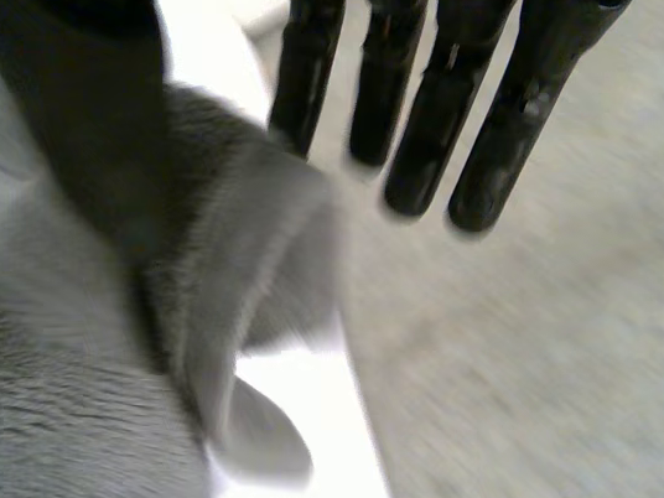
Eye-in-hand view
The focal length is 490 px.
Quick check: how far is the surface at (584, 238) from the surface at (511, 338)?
About 14.9cm apart.

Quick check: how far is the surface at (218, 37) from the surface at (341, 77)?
About 20.3cm apart.

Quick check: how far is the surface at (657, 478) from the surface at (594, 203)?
About 30.6cm apart.

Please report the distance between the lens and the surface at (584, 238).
The depth is 59.4cm.

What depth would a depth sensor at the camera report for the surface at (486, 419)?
The depth is 58.6cm.

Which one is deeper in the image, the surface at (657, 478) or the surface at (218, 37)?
The surface at (218, 37) sits farther back.

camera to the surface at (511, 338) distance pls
59.7cm or so.

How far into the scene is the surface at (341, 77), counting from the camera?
Roughly 77.9cm from the viewpoint.

